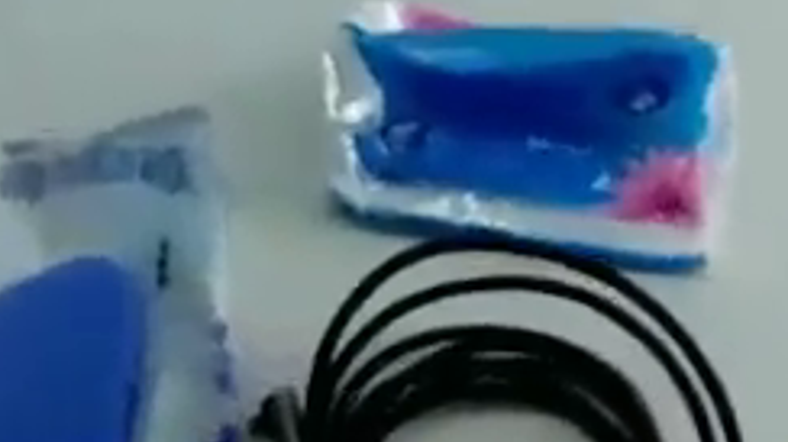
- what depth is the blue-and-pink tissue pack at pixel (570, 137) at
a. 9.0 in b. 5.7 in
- a
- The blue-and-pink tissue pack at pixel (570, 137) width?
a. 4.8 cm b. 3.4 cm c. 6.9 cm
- c
